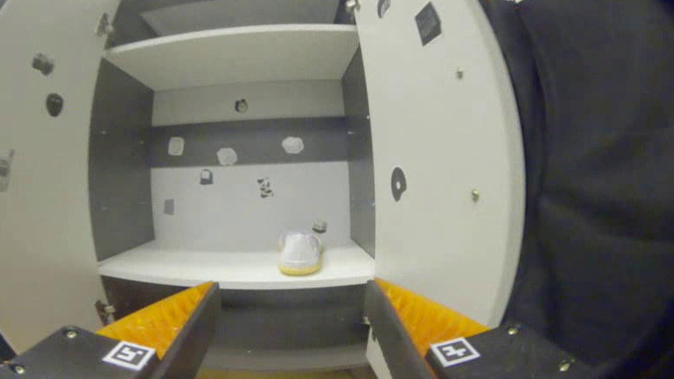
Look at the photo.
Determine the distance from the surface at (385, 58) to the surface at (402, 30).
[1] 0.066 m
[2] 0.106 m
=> 1
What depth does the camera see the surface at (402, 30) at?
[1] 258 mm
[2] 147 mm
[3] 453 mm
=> 1
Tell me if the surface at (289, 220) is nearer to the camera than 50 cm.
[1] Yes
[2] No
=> 2
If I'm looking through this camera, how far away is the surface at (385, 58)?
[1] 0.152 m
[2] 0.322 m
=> 2
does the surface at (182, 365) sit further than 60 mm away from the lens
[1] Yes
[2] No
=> 1
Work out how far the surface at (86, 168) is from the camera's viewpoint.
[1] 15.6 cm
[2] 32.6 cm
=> 2
